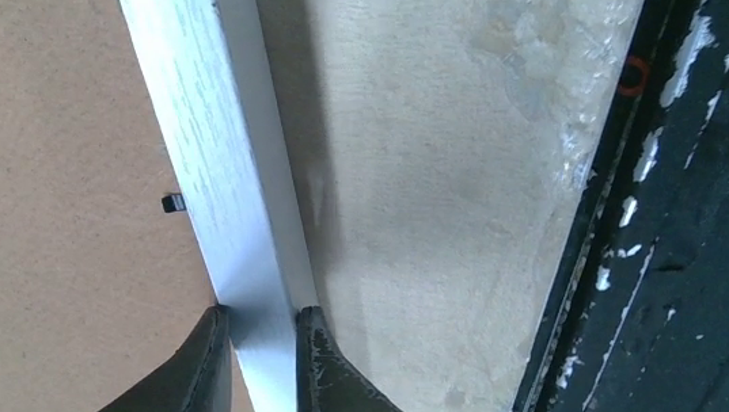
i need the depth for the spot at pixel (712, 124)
13.1 cm.

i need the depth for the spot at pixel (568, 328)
16.8 cm.

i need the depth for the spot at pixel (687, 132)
13.1 cm.

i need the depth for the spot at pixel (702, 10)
11.8 cm.

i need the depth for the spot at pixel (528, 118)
13.5 cm.

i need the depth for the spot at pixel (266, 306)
13.8 cm.

